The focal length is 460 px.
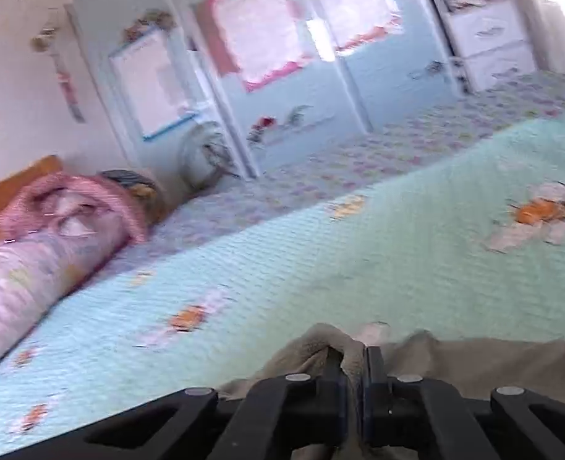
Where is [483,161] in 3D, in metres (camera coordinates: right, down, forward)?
(0.352, -0.124, 0.759)

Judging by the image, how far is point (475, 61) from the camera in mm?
2125

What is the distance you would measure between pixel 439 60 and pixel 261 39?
3.160 ft

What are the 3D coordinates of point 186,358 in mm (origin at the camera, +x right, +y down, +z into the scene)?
(-130, 167, 586)

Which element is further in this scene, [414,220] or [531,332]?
[414,220]

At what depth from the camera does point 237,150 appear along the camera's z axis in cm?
266.9

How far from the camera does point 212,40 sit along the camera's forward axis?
2.455 m

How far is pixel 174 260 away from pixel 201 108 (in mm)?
1712

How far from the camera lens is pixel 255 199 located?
1.365m

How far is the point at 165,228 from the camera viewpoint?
1.667 metres

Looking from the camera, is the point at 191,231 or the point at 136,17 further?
the point at 136,17

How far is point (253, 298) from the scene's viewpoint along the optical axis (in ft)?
2.216

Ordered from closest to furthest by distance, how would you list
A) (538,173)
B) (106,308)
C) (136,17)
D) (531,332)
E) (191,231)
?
(531,332) < (538,173) < (106,308) < (191,231) < (136,17)

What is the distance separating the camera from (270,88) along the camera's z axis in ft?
8.143

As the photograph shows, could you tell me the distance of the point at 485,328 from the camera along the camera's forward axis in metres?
0.360

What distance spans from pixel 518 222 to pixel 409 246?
0.148 meters

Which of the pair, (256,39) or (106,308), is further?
(256,39)

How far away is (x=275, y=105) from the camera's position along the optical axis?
2512mm

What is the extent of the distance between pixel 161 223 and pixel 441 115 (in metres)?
1.149

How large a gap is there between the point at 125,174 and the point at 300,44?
118.3 cm

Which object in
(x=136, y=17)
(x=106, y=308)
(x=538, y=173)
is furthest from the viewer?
(x=136, y=17)

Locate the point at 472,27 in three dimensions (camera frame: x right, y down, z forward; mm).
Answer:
(931, -1051, 2059)

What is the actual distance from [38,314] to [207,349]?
2.980 feet
